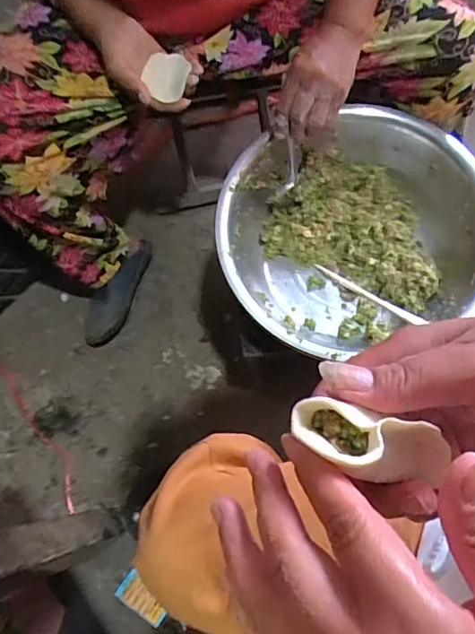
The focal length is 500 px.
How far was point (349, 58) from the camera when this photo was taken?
0.593m

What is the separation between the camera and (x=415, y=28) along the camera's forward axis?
1.957ft

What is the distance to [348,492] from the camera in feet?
0.576

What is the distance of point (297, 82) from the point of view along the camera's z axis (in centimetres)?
58.0

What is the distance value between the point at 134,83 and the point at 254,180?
0.600 feet

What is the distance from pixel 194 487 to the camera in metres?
0.421

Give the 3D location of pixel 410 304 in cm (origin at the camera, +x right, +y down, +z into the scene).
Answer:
(22.6, -1.6, 65.6)

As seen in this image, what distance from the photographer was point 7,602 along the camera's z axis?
765mm

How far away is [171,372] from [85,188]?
36.7 cm

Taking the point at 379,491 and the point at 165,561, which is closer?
the point at 379,491

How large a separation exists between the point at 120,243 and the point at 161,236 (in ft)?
0.330

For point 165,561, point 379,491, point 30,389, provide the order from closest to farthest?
point 379,491, point 165,561, point 30,389

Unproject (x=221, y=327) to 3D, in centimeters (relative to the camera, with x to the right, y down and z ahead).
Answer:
(-2.9, 2.1, 95.6)

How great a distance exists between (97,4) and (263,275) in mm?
376

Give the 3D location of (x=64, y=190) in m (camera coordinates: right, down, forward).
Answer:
(-0.232, -0.169, 0.699)

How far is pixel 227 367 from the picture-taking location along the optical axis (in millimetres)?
934

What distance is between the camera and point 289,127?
0.617m

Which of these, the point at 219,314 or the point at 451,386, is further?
the point at 219,314

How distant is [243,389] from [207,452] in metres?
0.445

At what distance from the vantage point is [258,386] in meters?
0.911

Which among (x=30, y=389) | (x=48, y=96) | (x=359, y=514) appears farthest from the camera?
(x=30, y=389)

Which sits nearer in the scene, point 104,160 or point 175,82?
point 175,82

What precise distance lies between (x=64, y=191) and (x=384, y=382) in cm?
61.2
